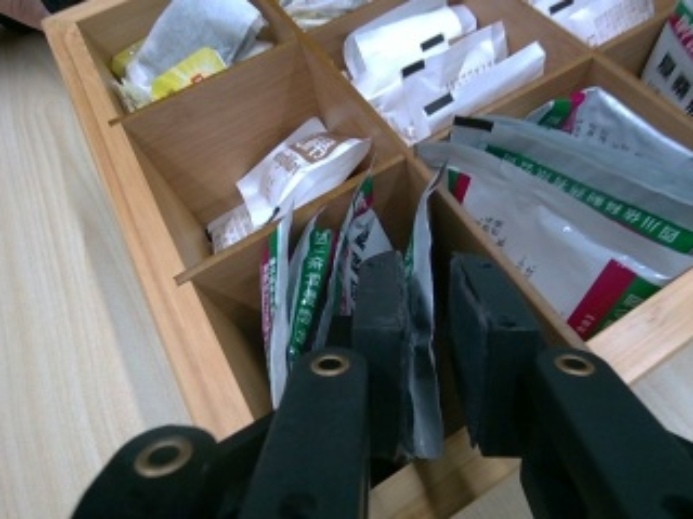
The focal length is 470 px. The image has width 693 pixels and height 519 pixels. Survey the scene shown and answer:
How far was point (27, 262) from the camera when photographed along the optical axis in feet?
0.761

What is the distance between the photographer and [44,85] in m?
0.299

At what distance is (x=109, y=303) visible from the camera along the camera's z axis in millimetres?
213

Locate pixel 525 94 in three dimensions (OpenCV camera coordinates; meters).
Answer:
(0.053, -0.049, 0.135)

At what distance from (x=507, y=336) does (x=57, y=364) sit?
19.8cm

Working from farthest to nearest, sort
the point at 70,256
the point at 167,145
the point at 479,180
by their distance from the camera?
the point at 70,256 > the point at 167,145 > the point at 479,180

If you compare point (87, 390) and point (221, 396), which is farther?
point (87, 390)

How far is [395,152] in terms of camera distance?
136 mm

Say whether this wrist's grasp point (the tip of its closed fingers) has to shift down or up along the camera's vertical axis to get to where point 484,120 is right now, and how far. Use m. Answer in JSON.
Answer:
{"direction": "up", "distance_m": 0.043}

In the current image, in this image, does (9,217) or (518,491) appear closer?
(518,491)

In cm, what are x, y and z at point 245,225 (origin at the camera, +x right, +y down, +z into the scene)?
(-3.6, -1.2, 17.6)

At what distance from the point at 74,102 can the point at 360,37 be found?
4.02 inches

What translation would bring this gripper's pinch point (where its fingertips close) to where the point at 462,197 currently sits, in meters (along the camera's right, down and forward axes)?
(0.016, -0.025, 0.026)

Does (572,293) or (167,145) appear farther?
(167,145)

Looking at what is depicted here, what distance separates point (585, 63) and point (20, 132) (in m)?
0.293

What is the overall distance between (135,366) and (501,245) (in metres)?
0.151

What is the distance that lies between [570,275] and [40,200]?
25.4cm

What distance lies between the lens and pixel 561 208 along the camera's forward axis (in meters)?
0.117

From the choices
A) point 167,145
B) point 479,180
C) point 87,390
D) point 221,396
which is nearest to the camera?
point 221,396

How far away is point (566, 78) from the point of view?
13.9cm

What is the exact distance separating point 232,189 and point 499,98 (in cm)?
11.5

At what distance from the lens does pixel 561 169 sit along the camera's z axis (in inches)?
4.69

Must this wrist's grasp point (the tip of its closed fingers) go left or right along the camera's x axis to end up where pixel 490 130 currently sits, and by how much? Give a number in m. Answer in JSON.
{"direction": "right", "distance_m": 0.020}

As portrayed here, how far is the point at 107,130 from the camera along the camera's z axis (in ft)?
0.516

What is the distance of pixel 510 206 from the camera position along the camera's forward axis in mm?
129

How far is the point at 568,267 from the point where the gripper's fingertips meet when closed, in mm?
42

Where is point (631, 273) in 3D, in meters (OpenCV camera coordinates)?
(0.070, 0.003, 0.109)
